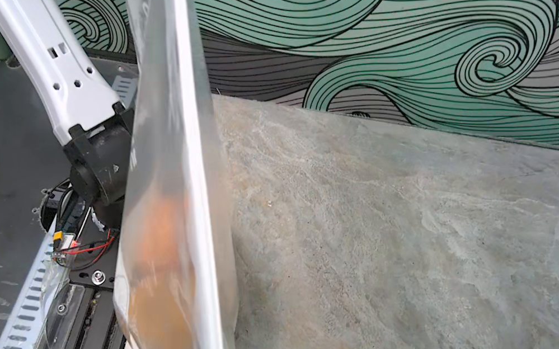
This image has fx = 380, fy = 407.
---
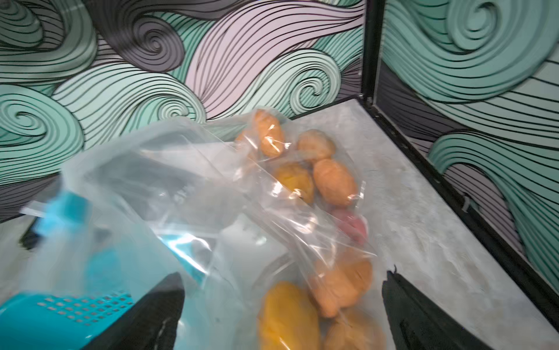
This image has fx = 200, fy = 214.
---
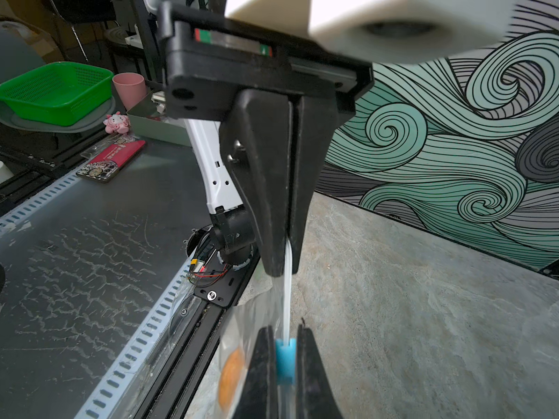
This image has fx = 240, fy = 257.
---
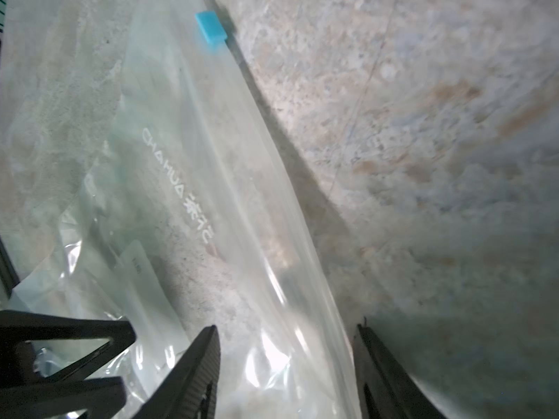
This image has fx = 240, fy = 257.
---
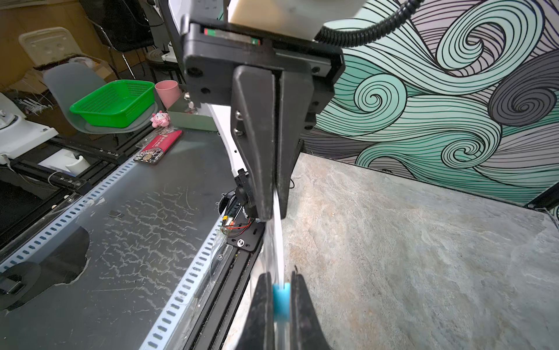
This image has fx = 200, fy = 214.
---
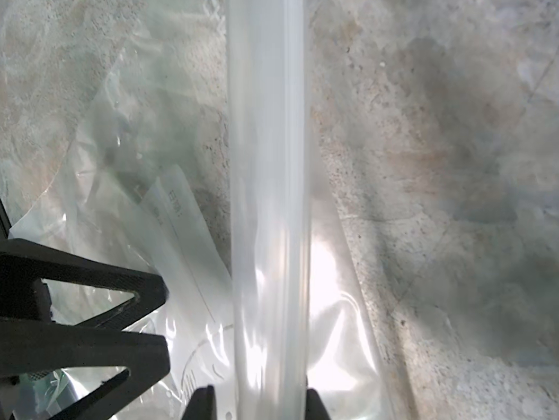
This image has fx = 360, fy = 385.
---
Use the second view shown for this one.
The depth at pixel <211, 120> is 51.6 centimeters.
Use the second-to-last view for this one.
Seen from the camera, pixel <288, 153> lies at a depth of 11.6 centimeters.
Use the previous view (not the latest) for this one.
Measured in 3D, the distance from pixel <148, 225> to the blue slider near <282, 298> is 52.7 centimeters.
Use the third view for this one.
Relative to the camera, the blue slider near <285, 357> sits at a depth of 8.6 centimeters.
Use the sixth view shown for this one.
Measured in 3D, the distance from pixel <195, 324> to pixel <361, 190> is 10.9 centimeters.
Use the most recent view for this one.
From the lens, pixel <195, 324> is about 17.8 centimeters away.
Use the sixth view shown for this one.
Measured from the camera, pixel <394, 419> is 12.1 centimeters away.
